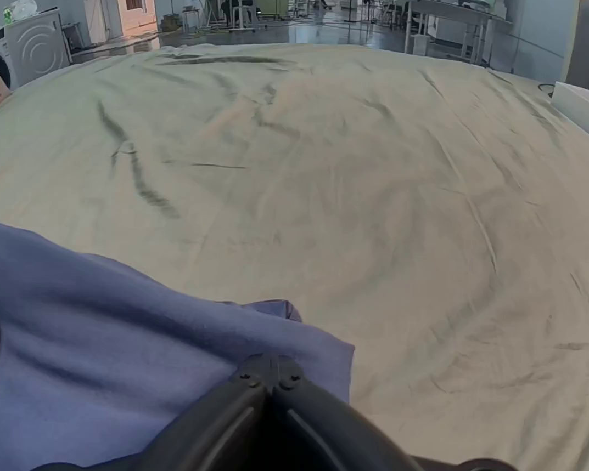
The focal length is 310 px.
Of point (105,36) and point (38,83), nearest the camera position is point (38,83).
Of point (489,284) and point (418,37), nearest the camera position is point (489,284).
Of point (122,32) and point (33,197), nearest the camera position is point (33,197).
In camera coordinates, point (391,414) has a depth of 12.2 centimetres.
